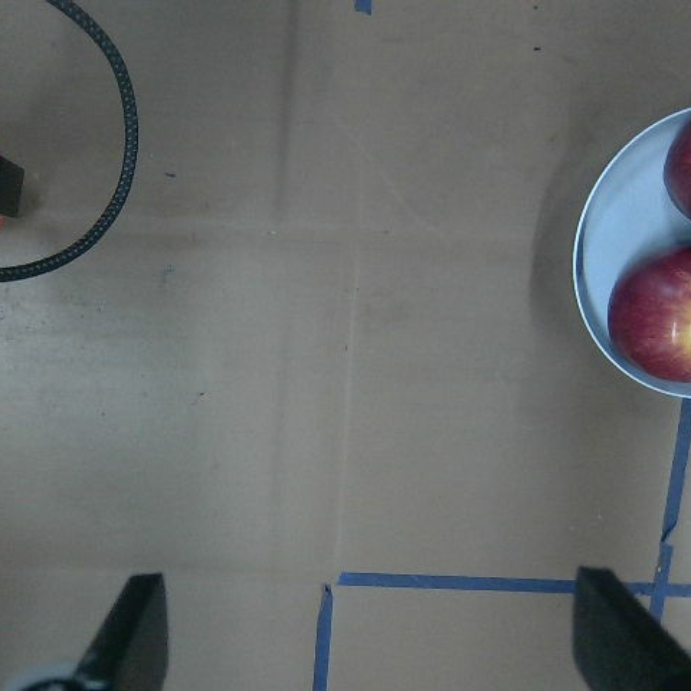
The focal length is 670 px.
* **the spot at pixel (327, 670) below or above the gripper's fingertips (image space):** Below.
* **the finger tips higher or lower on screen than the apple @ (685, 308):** Lower.
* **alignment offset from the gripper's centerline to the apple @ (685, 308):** Right: 19.1cm / up: 5.9cm.
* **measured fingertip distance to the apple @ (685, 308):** 29.1cm.
